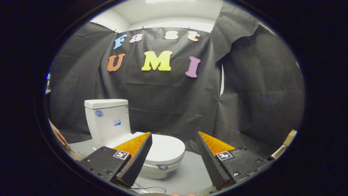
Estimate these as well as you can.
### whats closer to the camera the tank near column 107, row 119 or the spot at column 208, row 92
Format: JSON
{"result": "tank near column 107, row 119"}

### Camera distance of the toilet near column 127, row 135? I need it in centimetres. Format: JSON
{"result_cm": 60.6}

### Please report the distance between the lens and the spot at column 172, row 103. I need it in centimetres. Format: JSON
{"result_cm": 112.3}

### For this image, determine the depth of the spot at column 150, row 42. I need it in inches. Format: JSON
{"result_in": 39.1}

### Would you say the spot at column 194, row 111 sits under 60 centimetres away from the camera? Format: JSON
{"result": false}

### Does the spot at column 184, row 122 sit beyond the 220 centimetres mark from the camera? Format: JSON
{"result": false}

